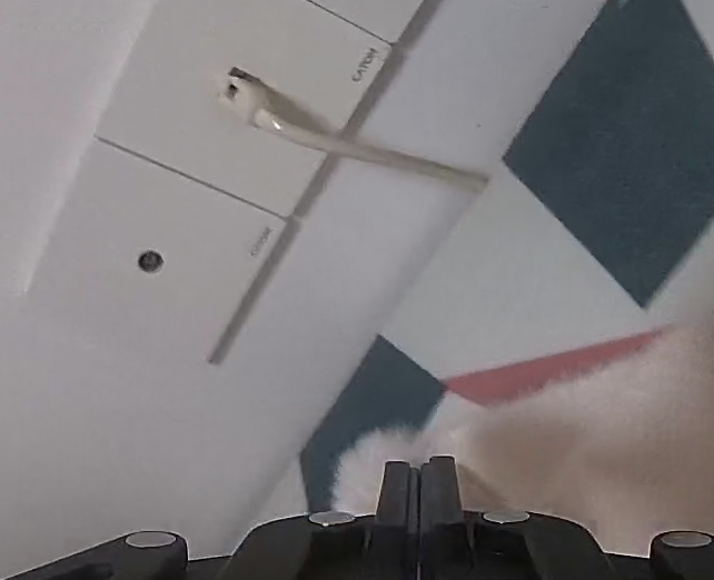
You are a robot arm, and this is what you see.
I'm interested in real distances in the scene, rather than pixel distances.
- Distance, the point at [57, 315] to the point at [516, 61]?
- about 226 millimetres
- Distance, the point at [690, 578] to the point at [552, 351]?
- about 205 millimetres
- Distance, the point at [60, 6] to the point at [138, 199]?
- about 87 millimetres
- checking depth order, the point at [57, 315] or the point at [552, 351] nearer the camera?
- the point at [552, 351]
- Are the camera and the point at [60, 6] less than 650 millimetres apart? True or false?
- true
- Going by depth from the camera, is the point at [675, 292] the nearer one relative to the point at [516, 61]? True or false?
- true
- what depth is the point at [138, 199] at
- about 337 millimetres
